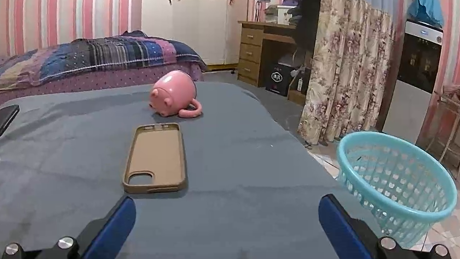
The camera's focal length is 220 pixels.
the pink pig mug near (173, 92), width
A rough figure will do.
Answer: 90 mm.
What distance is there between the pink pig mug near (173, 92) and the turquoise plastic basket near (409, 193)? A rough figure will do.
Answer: 527 mm.
